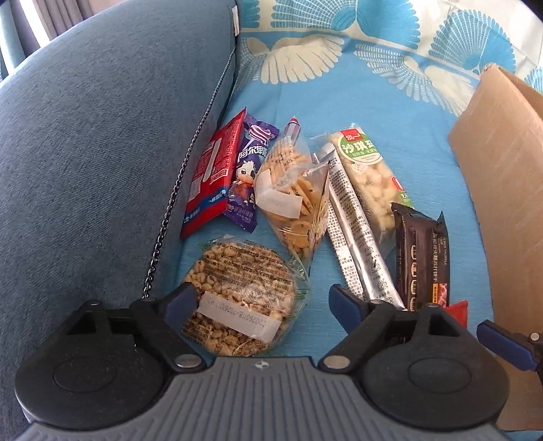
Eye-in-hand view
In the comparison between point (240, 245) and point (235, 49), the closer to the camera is point (240, 245).
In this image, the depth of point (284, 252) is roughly 19.4 centimeters.
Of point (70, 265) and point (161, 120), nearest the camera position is point (70, 265).
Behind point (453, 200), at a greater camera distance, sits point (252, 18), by 10.6 centimeters.
